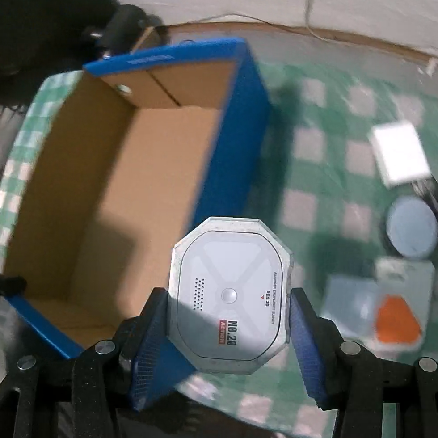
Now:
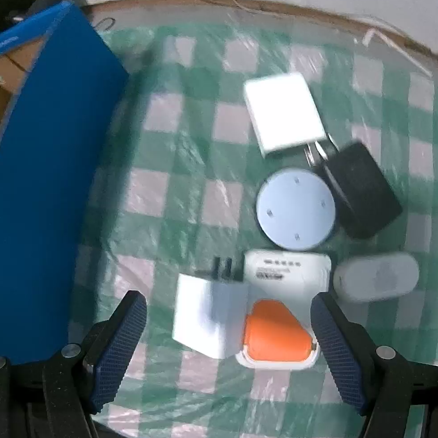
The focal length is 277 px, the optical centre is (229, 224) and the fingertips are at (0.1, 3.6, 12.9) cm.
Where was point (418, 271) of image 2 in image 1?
out of view
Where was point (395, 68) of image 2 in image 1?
out of view
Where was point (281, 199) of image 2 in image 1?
[404, 220]
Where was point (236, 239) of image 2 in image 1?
[367, 249]
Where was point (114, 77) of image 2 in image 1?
[263, 107]
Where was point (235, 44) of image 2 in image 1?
[356, 90]
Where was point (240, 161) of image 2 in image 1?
[368, 189]
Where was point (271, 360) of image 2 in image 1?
[393, 343]
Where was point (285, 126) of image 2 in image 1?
[404, 165]
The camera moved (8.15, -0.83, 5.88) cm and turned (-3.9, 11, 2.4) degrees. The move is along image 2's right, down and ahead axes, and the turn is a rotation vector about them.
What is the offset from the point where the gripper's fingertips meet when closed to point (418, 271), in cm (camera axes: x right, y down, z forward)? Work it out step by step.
Same point in image 1: out of view, so can't triangulate
Estimated depth ≈ 18.3 cm
Right of the camera ≈ 15.3 cm
Down from the camera ≈ 3.8 cm
From the fingertips = (right, down, depth) − fingertips = (15.3, 3.8, 18.3) − (0.1, 3.6, 12.9) = (15.2, 0.2, 5.4) cm
Would the fingertips close on that exact spot? no
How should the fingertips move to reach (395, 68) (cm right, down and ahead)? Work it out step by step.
Same point in image 1: out of view, so can't triangulate
Estimated depth ≈ 19.9 cm
Right of the camera ≈ 16.0 cm
Down from the camera ≈ -15.0 cm
From the fingertips = (right, down, depth) − fingertips = (16.0, -15.0, 19.9) − (0.1, 3.6, 12.9) = (15.9, -18.6, 7.0) cm
Would the fingertips close on that exact spot? no
